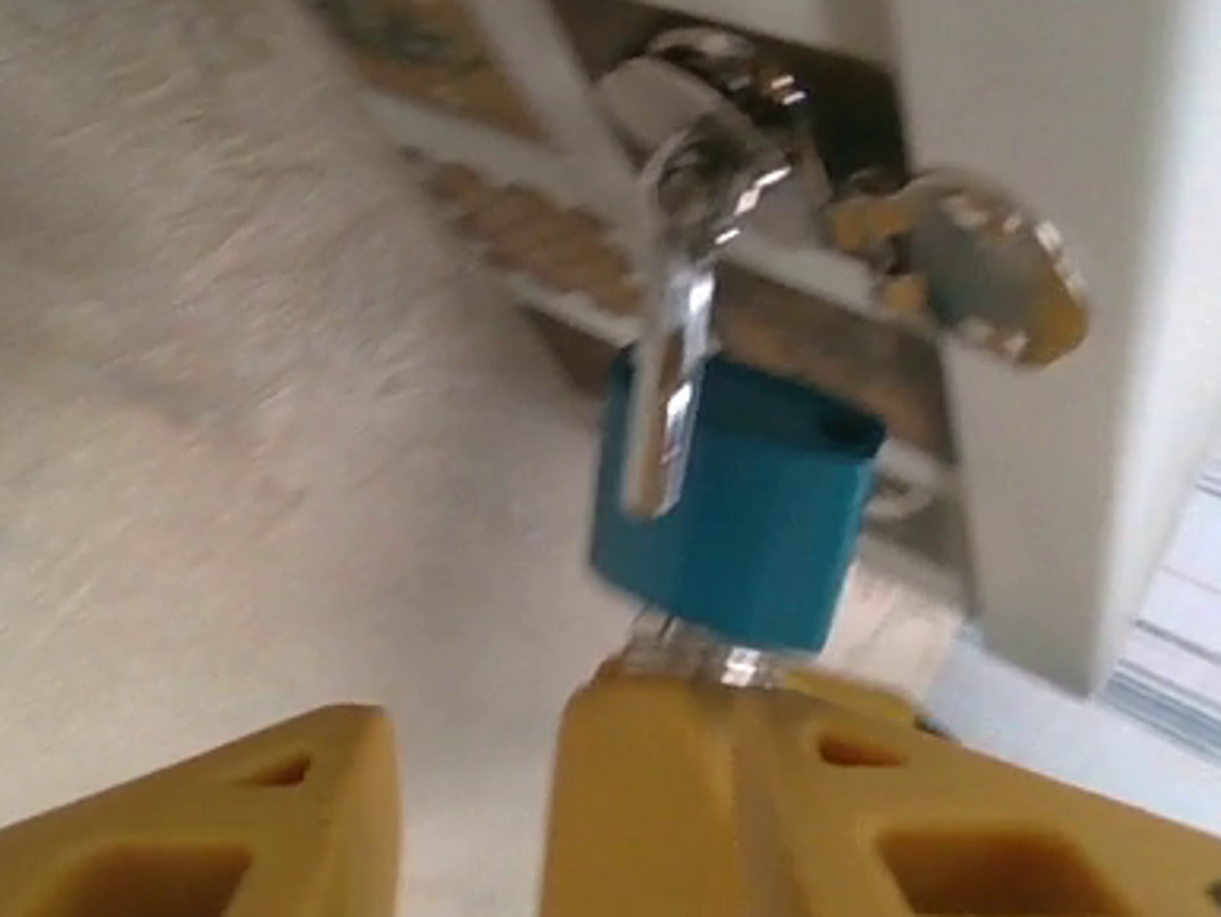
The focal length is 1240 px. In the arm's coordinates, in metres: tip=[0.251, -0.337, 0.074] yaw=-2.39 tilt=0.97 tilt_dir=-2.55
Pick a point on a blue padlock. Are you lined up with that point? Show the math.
Blue padlock: pixel (751, 551)
Where the gripper would land if lowered straight down: (83, 467)
Gap right in the picture ~ 0.029 m
Gap up in the picture ~ 0.000 m
Picture right, in the arm's axes = (cos(yaw), sin(yaw)) = (cos(-2.39), sin(-2.39)) = (-0.731, -0.683)
Picture up, in the arm's axes = (-sin(yaw), cos(yaw)) = (0.683, -0.731)
Move = gap right * picture right + gap up * picture up = 0.029 * (-0.731, -0.683) + 0.000 * (0.683, -0.731) = (-0.021, -0.020) m
Goal = tip + move = (0.251, -0.337) + (-0.021, -0.020) = (0.230, -0.357) m
Length of the move = sqrt((-0.021)**2 + (-0.020)**2) = 0.029 m
Lined up (within 0.02 m)? 0.029 >= 0.02, so no
